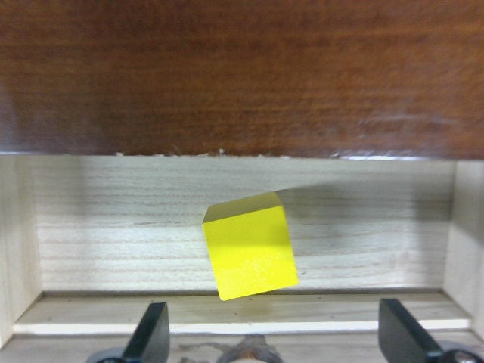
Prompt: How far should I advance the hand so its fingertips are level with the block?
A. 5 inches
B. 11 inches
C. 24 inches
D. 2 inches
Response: D

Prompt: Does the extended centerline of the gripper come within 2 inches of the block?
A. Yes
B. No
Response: A

